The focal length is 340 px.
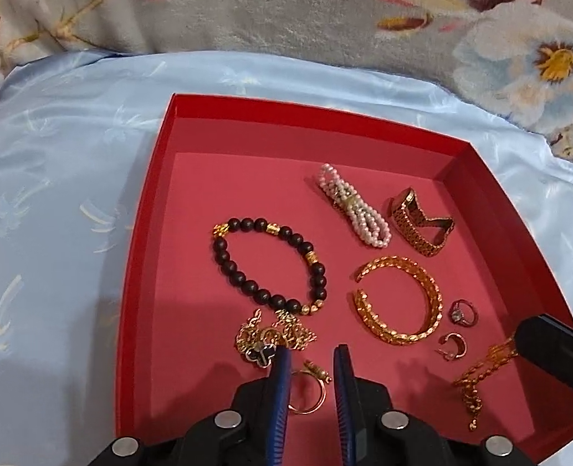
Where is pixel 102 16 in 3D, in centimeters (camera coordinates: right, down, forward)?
(-20.1, -23.7, 27.4)

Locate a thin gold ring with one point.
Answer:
(312, 396)

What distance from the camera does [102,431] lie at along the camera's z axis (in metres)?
0.12

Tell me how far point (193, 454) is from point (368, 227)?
185 mm

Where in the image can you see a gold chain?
(484, 374)

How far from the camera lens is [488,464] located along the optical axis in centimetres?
5.0

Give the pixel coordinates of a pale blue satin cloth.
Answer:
(7, 238)

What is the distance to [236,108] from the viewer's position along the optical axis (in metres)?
0.22

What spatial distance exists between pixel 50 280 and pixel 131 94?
0.18 m

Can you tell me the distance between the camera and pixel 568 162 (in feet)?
1.29

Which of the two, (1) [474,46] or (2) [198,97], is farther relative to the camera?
(1) [474,46]

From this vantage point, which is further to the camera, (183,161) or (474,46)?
(474,46)

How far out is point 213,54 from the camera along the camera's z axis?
0.31m

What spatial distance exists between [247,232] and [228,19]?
0.800 feet

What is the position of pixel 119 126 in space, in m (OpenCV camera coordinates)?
(-0.131, -0.086, 0.237)

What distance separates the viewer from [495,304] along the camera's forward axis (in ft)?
0.69

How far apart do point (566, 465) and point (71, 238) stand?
356 mm

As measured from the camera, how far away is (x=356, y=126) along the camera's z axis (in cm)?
24.2

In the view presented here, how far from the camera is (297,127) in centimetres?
23.8

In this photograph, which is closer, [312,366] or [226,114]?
[312,366]
